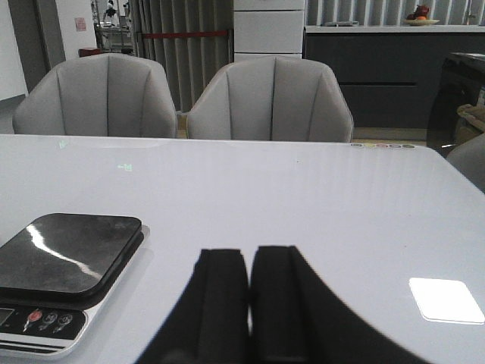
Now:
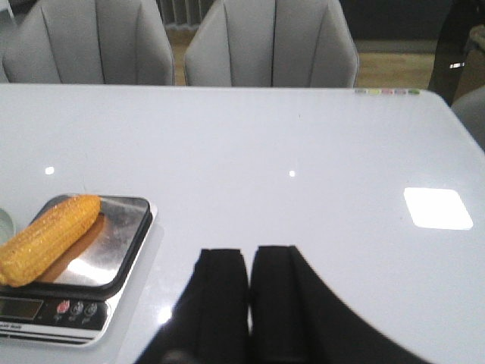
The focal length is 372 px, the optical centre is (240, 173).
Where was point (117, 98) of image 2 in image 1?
[119, 146]
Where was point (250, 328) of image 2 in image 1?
on the gripper
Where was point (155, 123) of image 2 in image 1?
[154, 165]
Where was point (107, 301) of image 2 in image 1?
[84, 311]
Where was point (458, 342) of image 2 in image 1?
out of view
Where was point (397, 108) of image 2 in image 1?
[393, 157]
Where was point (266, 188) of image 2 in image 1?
[263, 219]
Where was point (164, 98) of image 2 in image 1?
[165, 146]
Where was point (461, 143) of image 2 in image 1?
[461, 186]
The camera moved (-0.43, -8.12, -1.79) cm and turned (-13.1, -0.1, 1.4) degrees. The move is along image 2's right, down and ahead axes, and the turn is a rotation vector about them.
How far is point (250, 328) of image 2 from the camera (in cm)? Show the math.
Same point in image 1: it moves with the camera, so can't triangulate
Estimated depth ≈ 8.2 cm
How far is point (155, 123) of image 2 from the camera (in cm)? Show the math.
Same point in image 1: (154, 165)
Lens distortion: small
Corrected for the turn = (154, 165) rotated by (13.1, 0.1, -1.4) degrees = (151, 80)
Disparity in y = 80 − 123 = -43 px
Pixels from centre = 80 − 173 = -93 px
Depth = (focal length × move down − pixels from centre × move ahead) ÷ disparity = (372 × (-8.12) − (-93) × (-1.79)) ÷ (-43) = (-3020.64 − 166.47) ÷ (-43) = -3187.11 ÷ (-43) = 74.1 cm
